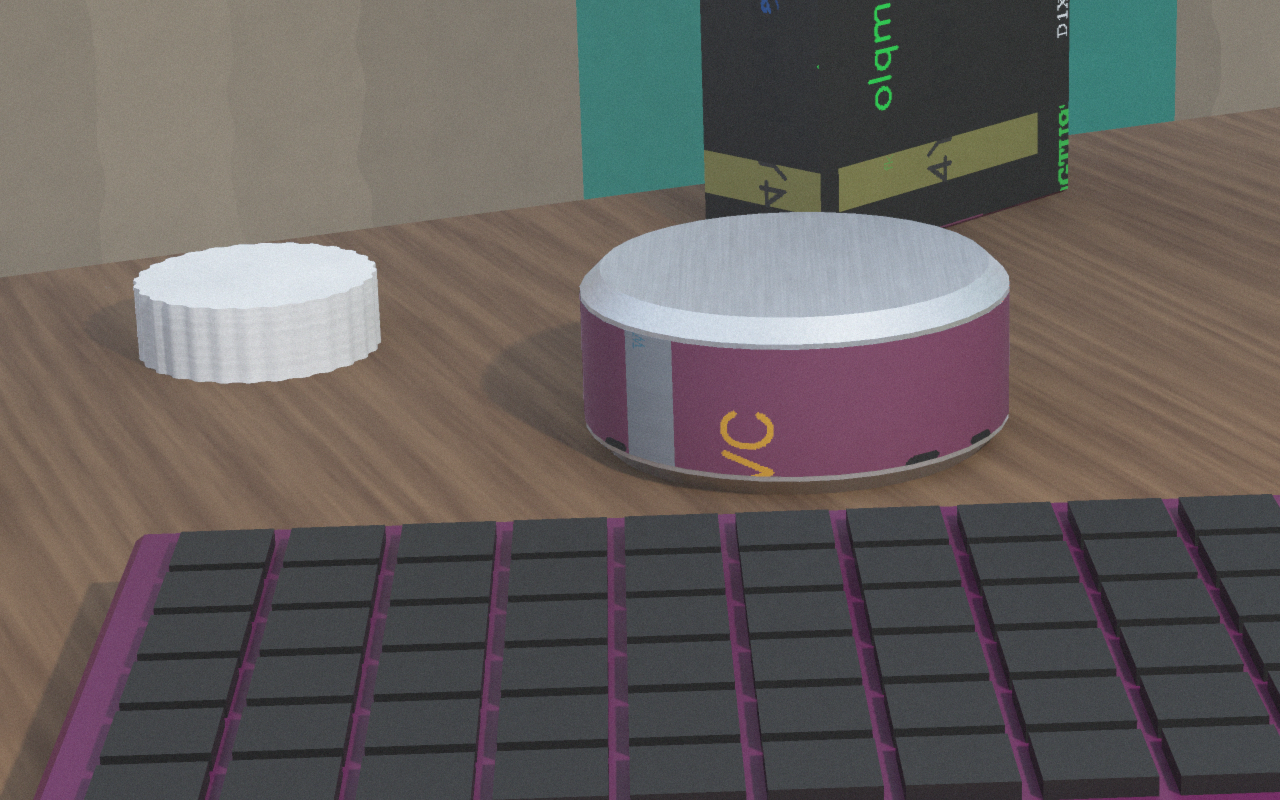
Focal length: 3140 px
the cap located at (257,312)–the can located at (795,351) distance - 141 mm
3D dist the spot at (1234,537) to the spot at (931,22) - 263 mm
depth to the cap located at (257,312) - 669 mm
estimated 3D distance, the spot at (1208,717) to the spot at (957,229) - 335 mm
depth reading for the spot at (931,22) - 754 mm
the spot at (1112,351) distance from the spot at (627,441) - 126 mm
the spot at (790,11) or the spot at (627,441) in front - The spot at (627,441)
